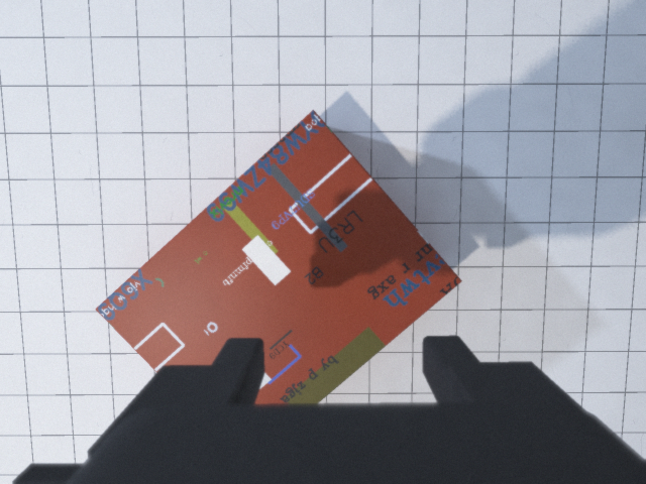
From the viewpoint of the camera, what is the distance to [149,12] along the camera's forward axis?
23.2 cm

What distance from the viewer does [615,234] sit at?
0.246m

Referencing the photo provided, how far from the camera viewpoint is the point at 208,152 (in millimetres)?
241

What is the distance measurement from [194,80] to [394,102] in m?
0.110

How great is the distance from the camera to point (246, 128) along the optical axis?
0.785 feet

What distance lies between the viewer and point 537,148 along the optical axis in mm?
241

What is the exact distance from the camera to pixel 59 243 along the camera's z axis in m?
0.246

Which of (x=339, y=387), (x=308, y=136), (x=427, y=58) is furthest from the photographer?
(x=339, y=387)

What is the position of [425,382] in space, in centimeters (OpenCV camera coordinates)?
(6.1, 8.4, 25.6)

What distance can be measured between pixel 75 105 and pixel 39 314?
0.121 metres

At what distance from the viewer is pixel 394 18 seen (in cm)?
23.3

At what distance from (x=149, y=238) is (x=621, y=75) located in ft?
0.909

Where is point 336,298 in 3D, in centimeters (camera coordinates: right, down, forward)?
(0.7, 2.8, 21.1)

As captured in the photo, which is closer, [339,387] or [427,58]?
[427,58]

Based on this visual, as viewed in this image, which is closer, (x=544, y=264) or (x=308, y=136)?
(x=308, y=136)

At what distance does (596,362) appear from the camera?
255 millimetres

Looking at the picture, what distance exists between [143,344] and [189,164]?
0.099 m

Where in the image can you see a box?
(286, 272)
